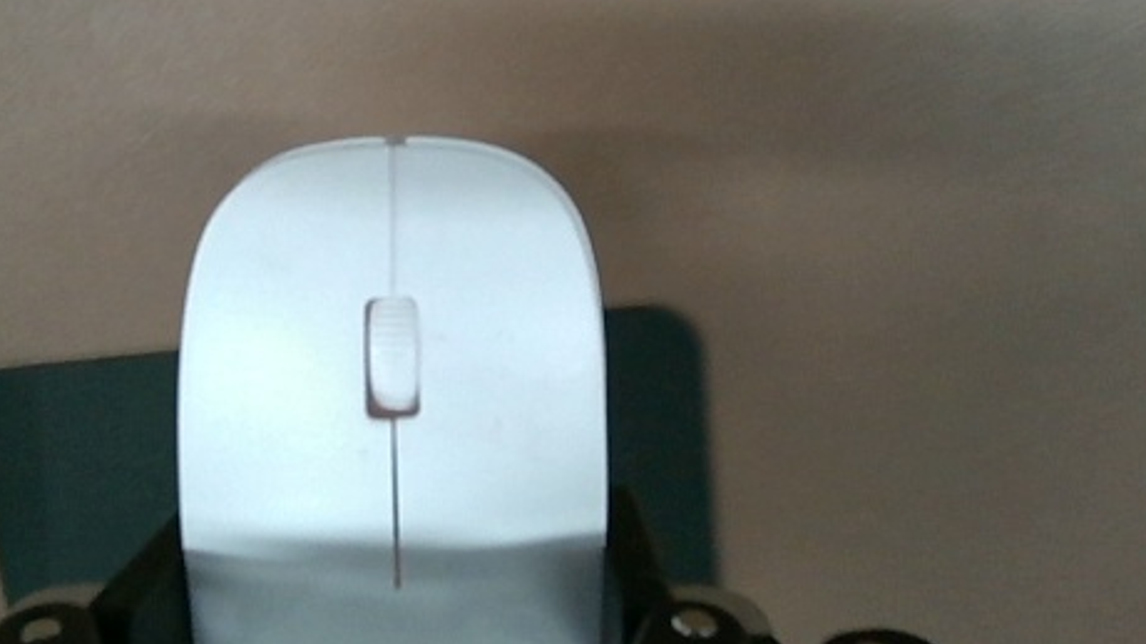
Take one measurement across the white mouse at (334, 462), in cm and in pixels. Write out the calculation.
Real size ≈ 5.5 cm
Opposite edges: (180, 462), (605, 462)
Size in pixels = 605 - 180 = 425 px
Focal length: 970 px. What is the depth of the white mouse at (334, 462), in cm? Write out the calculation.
Distance from the camera = focal length × real size / size in pixels = 970 × 5.5 / 425 = 12.6 cm
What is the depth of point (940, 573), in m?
0.21
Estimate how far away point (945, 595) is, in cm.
21.4
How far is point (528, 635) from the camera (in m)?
0.13
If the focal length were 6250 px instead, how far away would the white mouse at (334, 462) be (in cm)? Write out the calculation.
Distance from the camera = focal length × real size / size in pixels = 6250 × 5.5 / 425 = 80.9 cm
